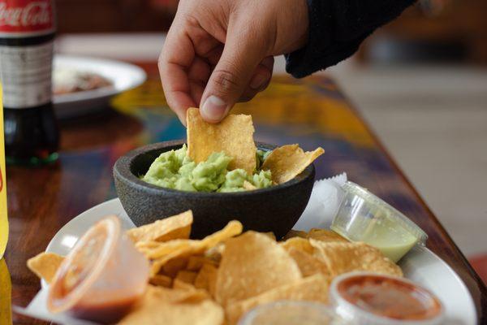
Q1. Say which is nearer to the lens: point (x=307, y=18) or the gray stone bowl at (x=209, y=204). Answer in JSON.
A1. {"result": "gray stone bowl at (x=209, y=204)"}

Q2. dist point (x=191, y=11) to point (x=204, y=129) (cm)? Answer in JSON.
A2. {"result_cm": 12.9}

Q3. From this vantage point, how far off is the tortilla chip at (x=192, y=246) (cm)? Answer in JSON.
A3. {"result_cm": 63.9}

